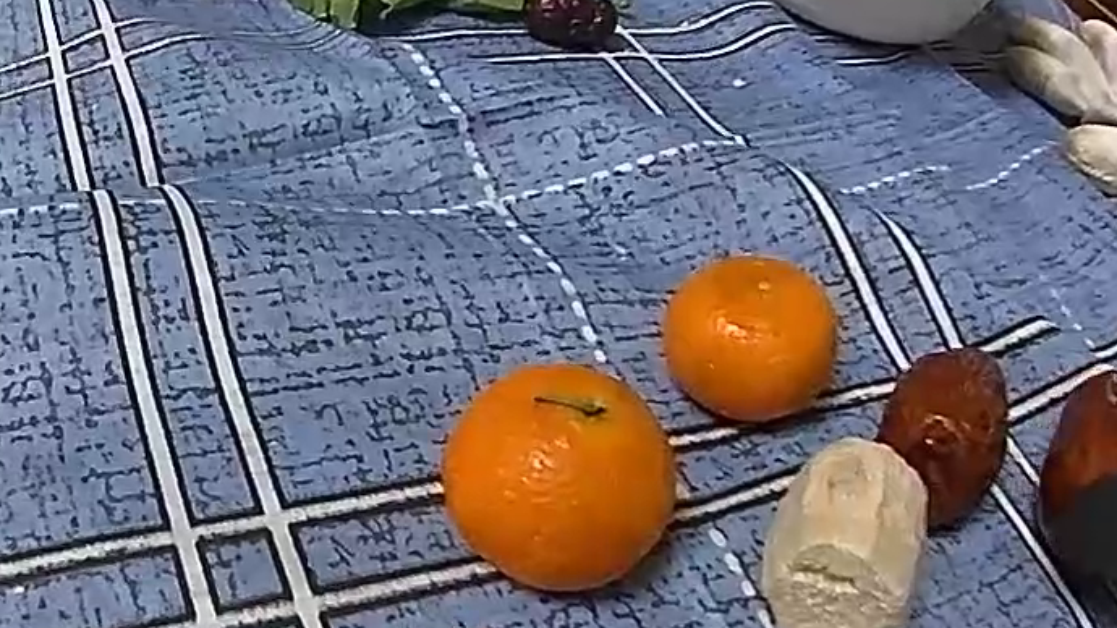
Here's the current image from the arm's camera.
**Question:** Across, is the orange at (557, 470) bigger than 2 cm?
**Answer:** Yes

